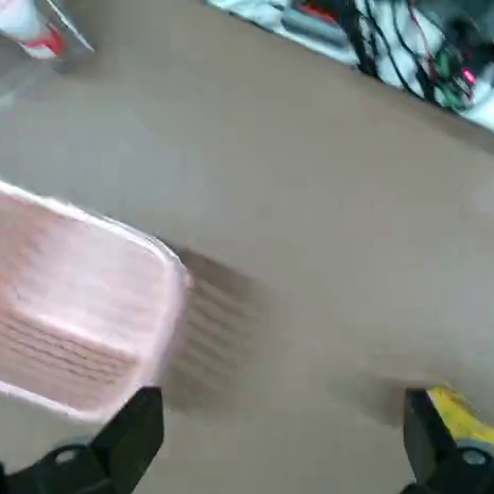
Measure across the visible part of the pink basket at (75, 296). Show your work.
Real span ≈ 19.9 cm
Opposite edges: (20, 397), (86, 213)
Apparent span = √((86 - 20)² + (397 - 213)²) = 195 px
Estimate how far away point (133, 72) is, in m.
0.584
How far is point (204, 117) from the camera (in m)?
0.590
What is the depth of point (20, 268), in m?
0.564
